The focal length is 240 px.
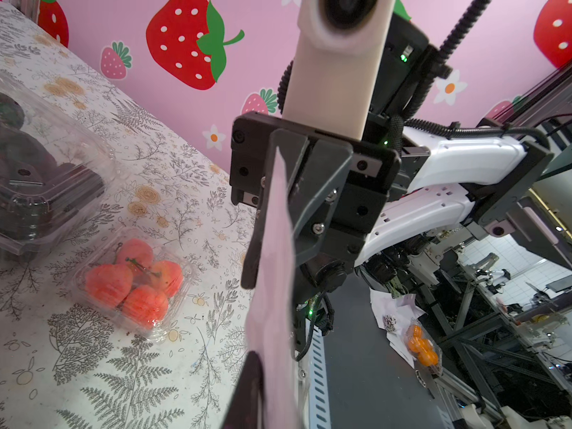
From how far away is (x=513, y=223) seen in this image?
63.9 cm

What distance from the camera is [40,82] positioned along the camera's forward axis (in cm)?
37.5

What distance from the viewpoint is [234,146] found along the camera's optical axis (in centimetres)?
13.8

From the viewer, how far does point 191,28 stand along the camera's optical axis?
51.2 centimetres

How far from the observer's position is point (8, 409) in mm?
147

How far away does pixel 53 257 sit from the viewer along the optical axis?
0.733ft

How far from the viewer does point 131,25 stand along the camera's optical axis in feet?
1.688

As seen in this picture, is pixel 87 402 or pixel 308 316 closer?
pixel 87 402

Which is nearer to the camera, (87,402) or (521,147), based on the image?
(87,402)

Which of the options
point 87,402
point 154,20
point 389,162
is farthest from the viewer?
point 154,20

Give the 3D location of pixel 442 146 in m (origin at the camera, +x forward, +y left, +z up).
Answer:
(0.279, -0.168, 0.069)

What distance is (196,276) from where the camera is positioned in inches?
12.85

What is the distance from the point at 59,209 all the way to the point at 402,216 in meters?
0.379

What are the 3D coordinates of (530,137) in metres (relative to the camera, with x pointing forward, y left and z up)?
(0.355, -0.324, 0.095)

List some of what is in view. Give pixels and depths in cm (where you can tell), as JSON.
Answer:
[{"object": "dark-fruit box", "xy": [4, 166], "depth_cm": 17.3}, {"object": "small orange-red fruit box", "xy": [135, 282], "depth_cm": 22.5}, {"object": "sheet", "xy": [276, 260]}]

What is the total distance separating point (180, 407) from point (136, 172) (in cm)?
32.7

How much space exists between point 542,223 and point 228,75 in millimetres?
706

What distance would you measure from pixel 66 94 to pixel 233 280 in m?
0.426
